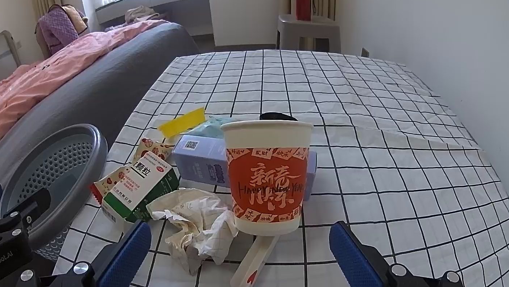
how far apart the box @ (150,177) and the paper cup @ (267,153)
13.7 centimeters.

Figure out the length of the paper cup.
8.0 centimeters.

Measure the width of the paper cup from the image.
5.5 centimeters.

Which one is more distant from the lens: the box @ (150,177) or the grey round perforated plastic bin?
The grey round perforated plastic bin.

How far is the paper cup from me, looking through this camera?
14.5 centimeters.

